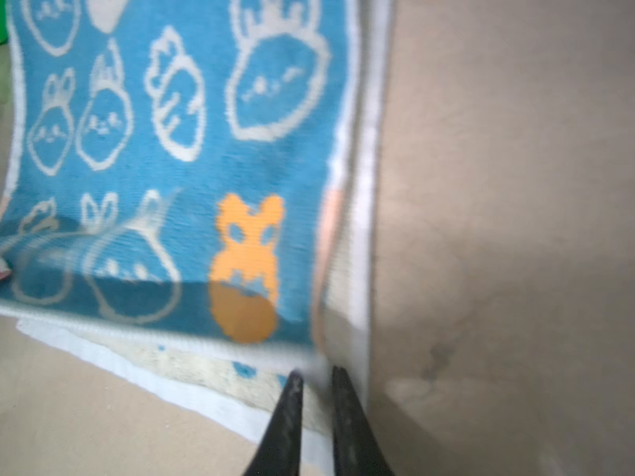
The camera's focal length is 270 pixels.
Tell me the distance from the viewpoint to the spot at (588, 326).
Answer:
roughly 71 mm
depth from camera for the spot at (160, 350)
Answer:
roughly 138 mm
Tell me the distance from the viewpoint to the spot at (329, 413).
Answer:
roughly 98 mm
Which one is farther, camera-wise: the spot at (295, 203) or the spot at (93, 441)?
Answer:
the spot at (93, 441)
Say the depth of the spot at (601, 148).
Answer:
roughly 71 mm
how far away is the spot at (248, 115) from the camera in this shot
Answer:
roughly 108 mm
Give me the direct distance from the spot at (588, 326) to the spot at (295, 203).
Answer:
roughly 93 mm
